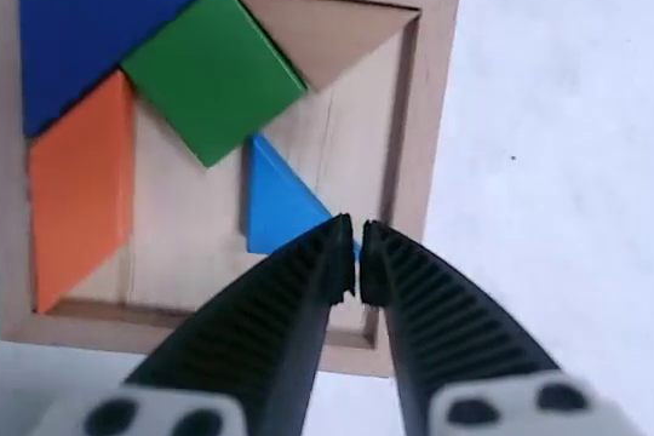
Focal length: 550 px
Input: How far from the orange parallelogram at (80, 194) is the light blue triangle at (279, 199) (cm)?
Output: Around 5.4 cm.
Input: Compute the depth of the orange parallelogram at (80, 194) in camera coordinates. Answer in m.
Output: I'd estimate 0.152 m.
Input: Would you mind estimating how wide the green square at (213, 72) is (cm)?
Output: I'd put it at 3.5 cm.
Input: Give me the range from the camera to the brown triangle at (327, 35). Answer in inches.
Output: It's 5.7 in away.
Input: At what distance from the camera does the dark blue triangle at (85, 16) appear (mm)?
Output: Estimated at 141 mm.
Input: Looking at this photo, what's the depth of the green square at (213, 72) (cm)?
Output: Estimated at 14.4 cm.
